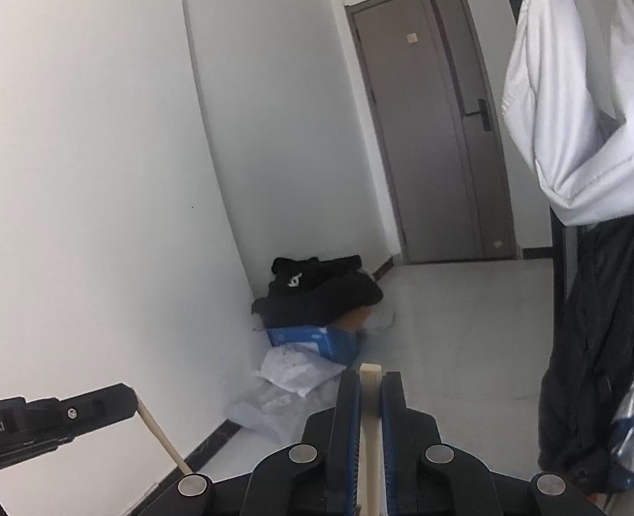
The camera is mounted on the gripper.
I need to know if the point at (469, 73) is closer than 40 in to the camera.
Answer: no
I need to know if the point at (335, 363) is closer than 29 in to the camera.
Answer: no
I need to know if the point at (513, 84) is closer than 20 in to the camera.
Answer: yes
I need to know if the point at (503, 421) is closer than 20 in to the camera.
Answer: no
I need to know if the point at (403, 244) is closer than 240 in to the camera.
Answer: yes
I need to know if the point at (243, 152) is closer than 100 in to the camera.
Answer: yes
